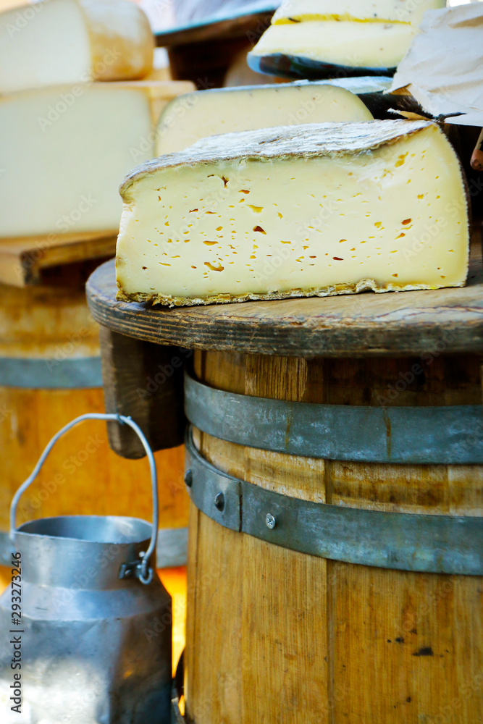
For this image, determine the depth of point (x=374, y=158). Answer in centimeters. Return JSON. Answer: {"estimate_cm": 57.7}
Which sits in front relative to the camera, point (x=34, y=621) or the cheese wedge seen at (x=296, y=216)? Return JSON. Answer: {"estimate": "cheese wedge seen at (x=296, y=216)"}
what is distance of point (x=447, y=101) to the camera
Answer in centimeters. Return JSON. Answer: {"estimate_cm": 64.1}
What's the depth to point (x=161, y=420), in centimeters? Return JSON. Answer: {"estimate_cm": 78.6}
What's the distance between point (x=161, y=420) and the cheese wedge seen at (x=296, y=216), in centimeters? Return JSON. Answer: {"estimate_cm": 25.1}
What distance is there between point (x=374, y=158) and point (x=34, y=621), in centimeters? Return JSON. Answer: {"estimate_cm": 41.9}
